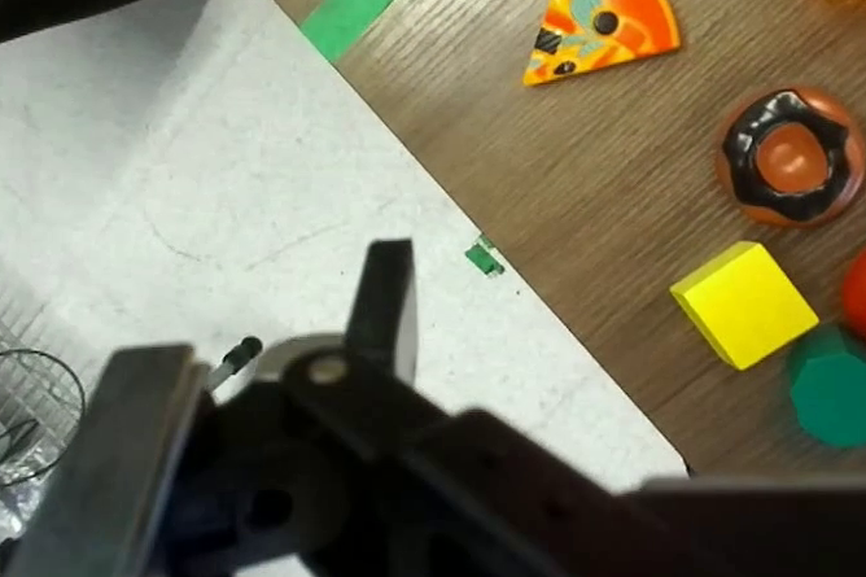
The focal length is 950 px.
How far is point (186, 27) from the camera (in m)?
1.232
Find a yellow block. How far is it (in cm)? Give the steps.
Position in the image: (740, 300)
Endpoints: (710, 260), (778, 349)
Apparent size = √((778 - 710)² + (349 - 260)²) = 112 px
Actual size ≈ 4.6 cm
Distance = focal length · actual size / apparent size = 950 · 4.6 / 112 = 39.0 cm
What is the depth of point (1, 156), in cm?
133.3
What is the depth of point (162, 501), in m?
0.091
